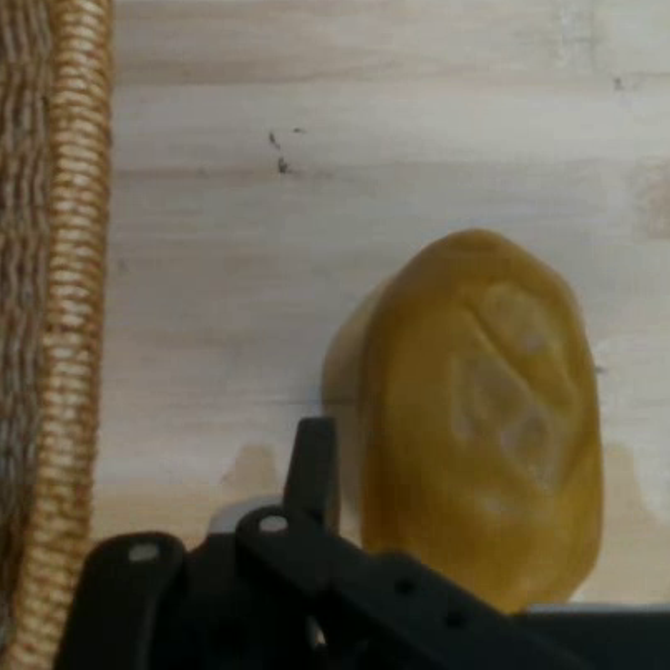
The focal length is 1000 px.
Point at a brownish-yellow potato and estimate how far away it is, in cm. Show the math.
Pixel: (476, 380)
Edges: (359, 425), (598, 417)
Apparent span = √((598 − 359)² + (425 − 417)²) = 239 px
Real span ≈ 5.0 cm
Depth = focal length × real span / apparent span = 1000 × 5.0 / 239 = 20.9 cm
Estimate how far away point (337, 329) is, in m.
0.258
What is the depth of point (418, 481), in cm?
20.2
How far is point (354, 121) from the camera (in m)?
0.271
